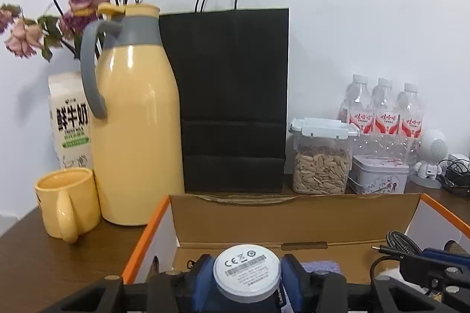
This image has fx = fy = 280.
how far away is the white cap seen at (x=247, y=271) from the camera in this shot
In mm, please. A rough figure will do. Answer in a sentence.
The depth of the white cap seen at (x=247, y=271) is 134 mm.

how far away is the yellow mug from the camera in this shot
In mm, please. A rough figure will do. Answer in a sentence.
The depth of the yellow mug is 303 mm.

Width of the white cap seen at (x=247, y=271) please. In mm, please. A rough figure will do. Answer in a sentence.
A grasp on the white cap seen at (x=247, y=271) requires a jaw opening of about 33 mm.

